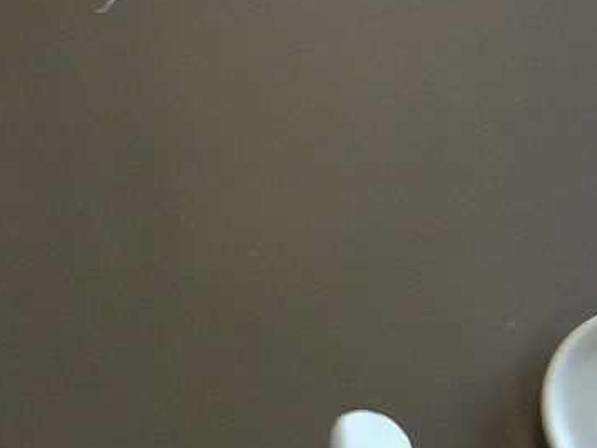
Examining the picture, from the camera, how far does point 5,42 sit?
0.33m

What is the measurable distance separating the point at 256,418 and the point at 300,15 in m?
0.16

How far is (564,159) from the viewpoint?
28.6 cm

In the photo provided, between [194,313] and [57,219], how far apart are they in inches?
2.66

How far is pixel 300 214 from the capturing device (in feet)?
0.96

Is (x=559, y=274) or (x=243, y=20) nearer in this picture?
(x=559, y=274)

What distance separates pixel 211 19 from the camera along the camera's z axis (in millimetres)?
320

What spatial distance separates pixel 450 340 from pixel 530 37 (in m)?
0.12

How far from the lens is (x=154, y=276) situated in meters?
0.29

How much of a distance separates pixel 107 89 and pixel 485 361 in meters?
0.18

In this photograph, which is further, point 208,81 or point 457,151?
point 208,81

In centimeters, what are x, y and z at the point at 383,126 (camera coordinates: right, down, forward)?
(3.3, -3.8, 29.8)

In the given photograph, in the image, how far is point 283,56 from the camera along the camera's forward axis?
0.31m

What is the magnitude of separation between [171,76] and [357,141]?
0.08 m

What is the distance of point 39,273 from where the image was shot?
0.980 ft

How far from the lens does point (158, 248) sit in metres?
0.30

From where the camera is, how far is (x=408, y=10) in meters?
0.31

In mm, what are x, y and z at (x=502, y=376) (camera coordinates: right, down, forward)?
(71, 53, 268)

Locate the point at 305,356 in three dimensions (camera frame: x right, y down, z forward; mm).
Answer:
(2, 48, 278)

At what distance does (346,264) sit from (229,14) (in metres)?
0.12

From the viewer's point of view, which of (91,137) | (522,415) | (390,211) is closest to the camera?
(522,415)

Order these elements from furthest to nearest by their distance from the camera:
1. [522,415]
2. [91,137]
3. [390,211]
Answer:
[91,137], [390,211], [522,415]

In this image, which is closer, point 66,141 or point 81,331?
point 81,331
